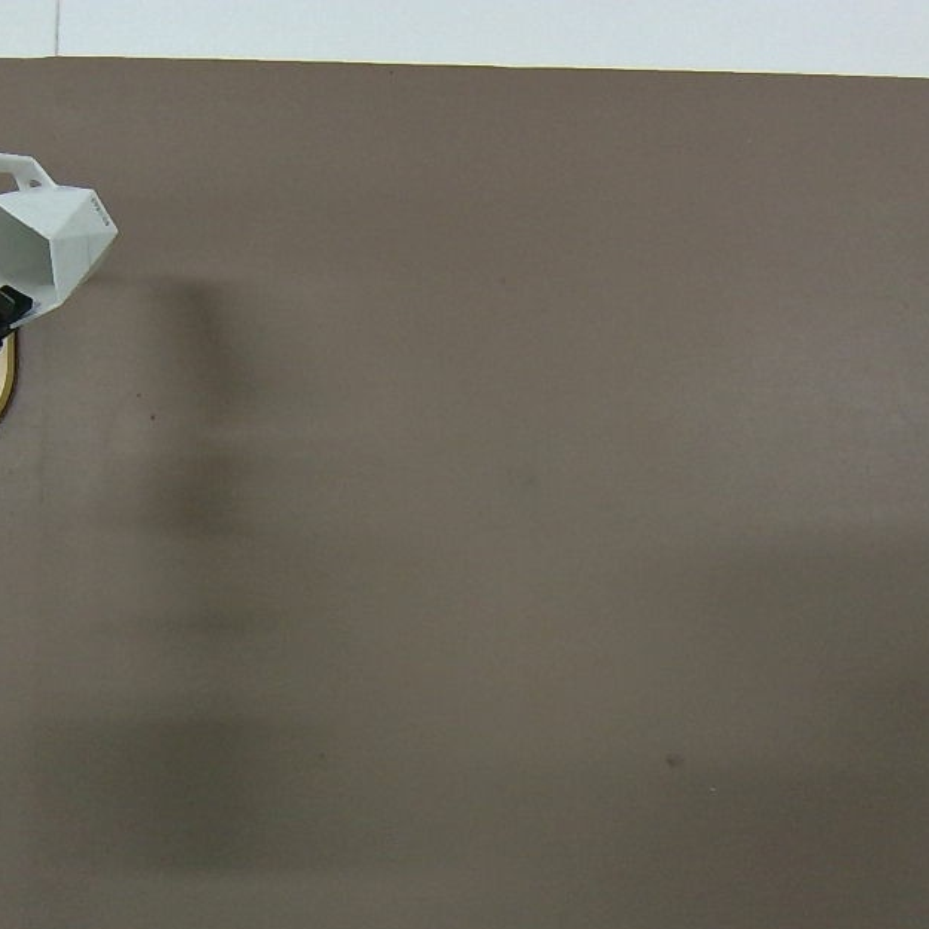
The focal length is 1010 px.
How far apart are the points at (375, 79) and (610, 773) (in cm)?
63.0
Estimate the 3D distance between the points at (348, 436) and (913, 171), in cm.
54.2
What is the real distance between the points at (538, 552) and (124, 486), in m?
0.35
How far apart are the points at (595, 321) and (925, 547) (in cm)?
33.8
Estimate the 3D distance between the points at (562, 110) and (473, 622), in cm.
45.1
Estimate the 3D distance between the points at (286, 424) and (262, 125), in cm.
26.4
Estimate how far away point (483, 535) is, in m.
0.85
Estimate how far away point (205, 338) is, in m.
0.87
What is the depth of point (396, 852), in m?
0.83
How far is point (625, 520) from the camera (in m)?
0.85
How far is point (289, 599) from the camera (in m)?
0.85
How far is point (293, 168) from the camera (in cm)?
88.1
